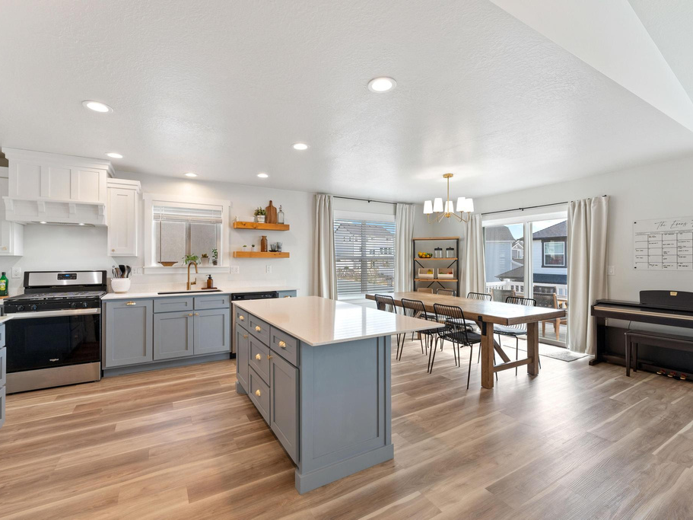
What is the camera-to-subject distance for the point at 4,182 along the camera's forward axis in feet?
11.4

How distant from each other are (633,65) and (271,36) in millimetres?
2272

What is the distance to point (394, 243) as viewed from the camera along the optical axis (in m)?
6.58

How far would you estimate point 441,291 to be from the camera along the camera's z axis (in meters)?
6.36

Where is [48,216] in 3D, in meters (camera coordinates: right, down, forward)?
(-3.18, -0.46, 3.54)

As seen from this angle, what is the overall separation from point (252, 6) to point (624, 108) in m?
2.68

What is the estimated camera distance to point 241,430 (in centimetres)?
259

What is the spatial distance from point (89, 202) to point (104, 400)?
212 centimetres

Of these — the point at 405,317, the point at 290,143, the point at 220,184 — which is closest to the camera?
the point at 405,317

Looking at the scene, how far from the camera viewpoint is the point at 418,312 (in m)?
4.28

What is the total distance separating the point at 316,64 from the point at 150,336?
3.53 meters

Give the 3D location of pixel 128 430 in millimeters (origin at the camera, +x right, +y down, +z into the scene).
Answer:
(-1696, 1329, 2592)

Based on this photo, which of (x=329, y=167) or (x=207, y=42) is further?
(x=329, y=167)

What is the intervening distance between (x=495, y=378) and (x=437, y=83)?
312 centimetres

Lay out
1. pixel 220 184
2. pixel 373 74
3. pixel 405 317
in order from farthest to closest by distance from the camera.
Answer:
pixel 220 184 → pixel 405 317 → pixel 373 74

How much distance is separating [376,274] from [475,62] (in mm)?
4741

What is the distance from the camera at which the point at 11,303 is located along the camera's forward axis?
322 cm

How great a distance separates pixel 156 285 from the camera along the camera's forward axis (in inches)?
175

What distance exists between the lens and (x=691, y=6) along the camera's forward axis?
1.79 m

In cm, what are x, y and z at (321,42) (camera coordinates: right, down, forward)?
(-13, -114, 176)

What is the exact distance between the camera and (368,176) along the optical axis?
4.57 meters

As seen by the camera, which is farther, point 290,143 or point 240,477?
point 290,143

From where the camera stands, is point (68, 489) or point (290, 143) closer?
point (68, 489)
